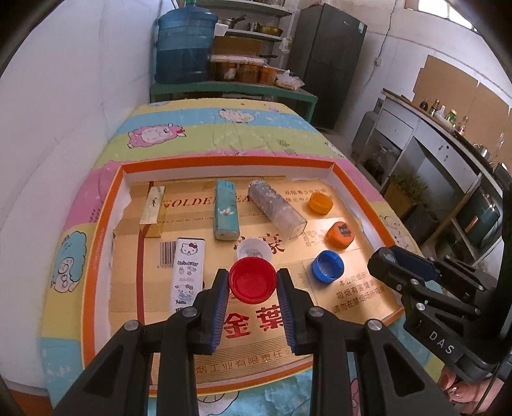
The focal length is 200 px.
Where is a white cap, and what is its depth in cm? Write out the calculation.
Pixel: (253, 250)
Edges: (237, 247), (271, 251)
Size in pixels = √((271 - 237)² + (251 - 247)²) = 34 px
True size ≈ 3.1 cm
Depth = focal length × true size / size in pixels = 200 × 3.1 / 34 = 18.2 cm
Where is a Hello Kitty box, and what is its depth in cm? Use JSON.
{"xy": [187, 275], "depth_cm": 14.2}
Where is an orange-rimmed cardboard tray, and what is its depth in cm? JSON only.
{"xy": [224, 162], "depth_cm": 23.4}
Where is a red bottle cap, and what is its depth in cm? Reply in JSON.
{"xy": [253, 281], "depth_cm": 12.1}
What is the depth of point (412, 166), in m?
1.020
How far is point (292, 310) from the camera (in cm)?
7.9
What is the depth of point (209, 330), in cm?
6.9
